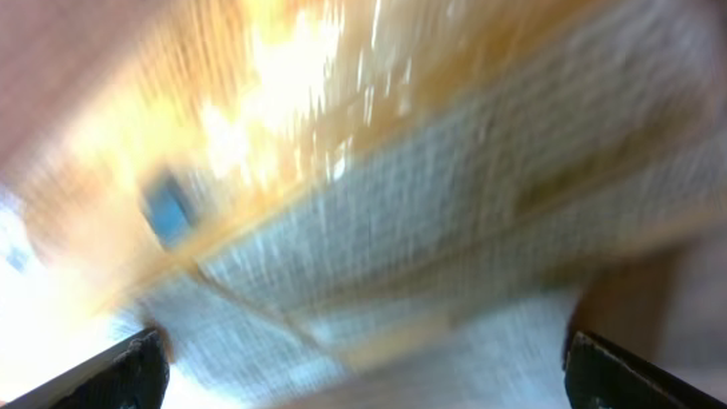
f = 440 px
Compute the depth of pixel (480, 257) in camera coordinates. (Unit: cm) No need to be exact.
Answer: I'd estimate 10 cm.
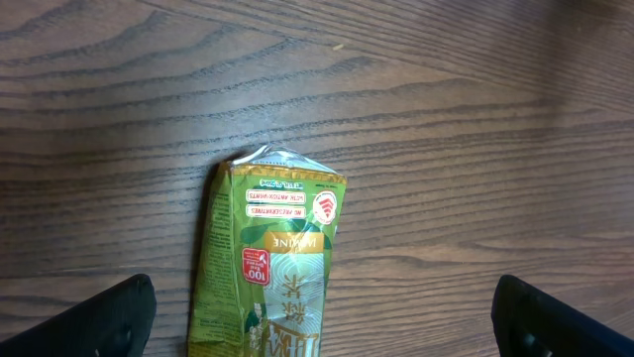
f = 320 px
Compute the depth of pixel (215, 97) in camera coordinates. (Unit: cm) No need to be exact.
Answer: I'd estimate 16 cm.
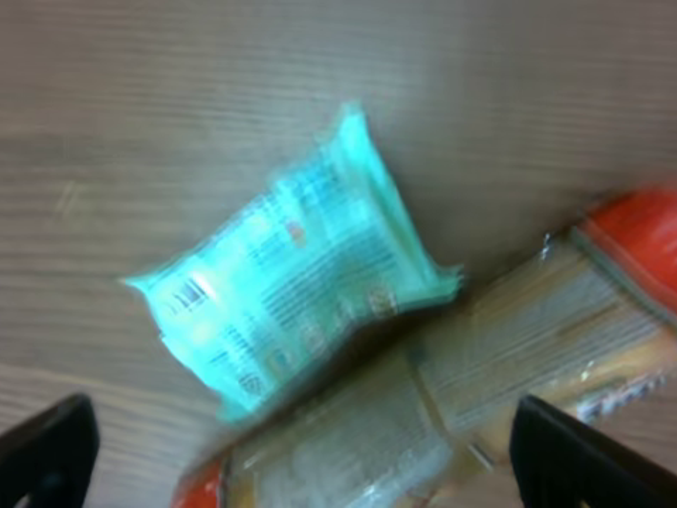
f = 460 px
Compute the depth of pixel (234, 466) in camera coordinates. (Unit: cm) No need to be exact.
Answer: I'd estimate 21 cm.
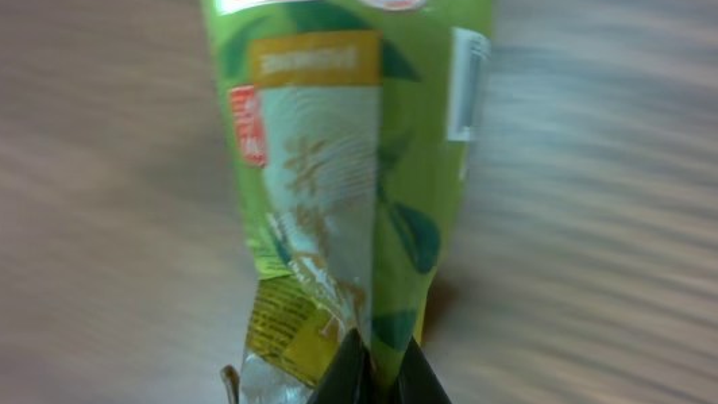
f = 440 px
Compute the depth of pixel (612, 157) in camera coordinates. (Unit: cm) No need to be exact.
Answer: I'd estimate 12 cm.
